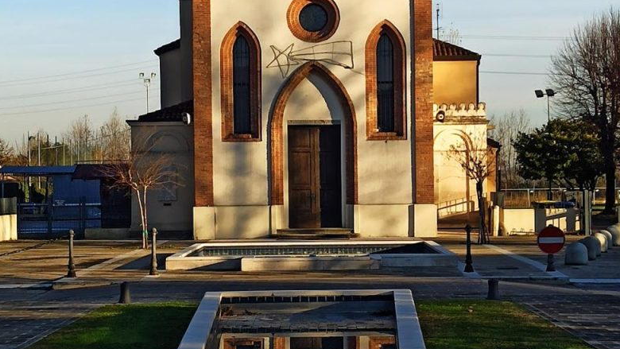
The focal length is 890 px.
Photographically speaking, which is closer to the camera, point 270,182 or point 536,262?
point 536,262

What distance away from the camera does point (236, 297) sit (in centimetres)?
1495

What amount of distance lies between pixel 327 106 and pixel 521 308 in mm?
20075

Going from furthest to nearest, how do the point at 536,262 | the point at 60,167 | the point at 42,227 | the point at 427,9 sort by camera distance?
the point at 60,167
the point at 42,227
the point at 427,9
the point at 536,262

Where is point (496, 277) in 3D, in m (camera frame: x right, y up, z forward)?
(4.35, -2.39, 20.68)

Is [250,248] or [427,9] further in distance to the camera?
[427,9]

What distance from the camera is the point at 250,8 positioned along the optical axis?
3432cm

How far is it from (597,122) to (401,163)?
51.4ft

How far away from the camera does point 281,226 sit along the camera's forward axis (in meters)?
34.0

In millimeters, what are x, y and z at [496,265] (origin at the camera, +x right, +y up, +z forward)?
(4913, -2388, 23368)

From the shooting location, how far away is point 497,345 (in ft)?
37.2

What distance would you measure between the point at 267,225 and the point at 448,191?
41.1 feet

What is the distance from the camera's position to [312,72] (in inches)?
1353

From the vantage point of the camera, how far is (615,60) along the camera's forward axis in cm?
4274

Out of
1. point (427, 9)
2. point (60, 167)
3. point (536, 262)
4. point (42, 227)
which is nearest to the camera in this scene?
point (536, 262)

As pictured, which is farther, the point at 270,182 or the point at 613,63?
the point at 613,63

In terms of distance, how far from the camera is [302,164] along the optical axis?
114 ft

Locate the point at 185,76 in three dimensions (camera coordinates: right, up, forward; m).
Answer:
(-5.54, 4.35, 39.89)

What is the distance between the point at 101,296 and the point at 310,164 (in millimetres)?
17451

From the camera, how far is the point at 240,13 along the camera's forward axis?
34.3 metres

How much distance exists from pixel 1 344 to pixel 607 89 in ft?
123

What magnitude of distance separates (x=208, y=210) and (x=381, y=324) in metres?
20.9

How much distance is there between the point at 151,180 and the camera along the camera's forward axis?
33.5 meters
